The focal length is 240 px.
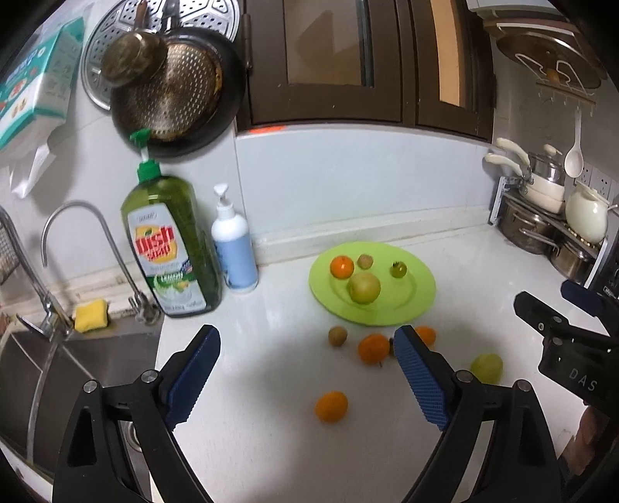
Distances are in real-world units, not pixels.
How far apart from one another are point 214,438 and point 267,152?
42.9 cm

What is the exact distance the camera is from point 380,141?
1.341ft

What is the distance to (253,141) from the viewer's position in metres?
0.356

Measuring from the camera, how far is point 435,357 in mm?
78

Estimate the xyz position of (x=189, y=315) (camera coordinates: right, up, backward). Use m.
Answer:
(-0.196, -0.088, -0.357)

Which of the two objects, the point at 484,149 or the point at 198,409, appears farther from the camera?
the point at 484,149

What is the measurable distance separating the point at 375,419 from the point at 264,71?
57.8cm

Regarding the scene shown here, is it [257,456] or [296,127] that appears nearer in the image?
[257,456]

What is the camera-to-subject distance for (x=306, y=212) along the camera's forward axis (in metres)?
0.459

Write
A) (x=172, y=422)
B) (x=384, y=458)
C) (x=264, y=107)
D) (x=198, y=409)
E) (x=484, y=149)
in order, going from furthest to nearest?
1. (x=484, y=149)
2. (x=264, y=107)
3. (x=198, y=409)
4. (x=384, y=458)
5. (x=172, y=422)

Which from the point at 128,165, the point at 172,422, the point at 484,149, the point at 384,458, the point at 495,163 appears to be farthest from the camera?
the point at 495,163

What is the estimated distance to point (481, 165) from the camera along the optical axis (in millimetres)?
499

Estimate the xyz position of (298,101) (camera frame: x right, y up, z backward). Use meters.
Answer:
(-0.017, 0.318, -0.392)

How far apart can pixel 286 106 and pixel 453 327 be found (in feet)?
1.631

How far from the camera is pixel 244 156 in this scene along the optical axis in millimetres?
368

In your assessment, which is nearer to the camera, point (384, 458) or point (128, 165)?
point (384, 458)

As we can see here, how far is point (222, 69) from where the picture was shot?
0.784 ft

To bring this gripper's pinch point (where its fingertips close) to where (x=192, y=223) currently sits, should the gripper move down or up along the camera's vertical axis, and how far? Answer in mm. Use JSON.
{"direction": "up", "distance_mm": 90}

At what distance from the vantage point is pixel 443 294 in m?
0.379

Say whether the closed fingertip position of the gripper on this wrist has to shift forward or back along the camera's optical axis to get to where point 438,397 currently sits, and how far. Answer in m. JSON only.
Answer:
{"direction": "back", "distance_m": 0.069}

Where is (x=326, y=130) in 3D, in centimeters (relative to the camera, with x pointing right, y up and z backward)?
(3.5, 23.6, -37.7)

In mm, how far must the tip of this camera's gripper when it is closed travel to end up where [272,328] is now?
230

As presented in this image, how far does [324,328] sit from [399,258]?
0.727 ft

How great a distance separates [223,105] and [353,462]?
0.485 meters

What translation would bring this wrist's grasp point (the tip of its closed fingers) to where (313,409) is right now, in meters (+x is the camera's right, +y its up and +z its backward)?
(0.008, -0.136, -0.108)

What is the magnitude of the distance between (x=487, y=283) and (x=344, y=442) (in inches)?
16.28

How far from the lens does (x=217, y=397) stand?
0.249m
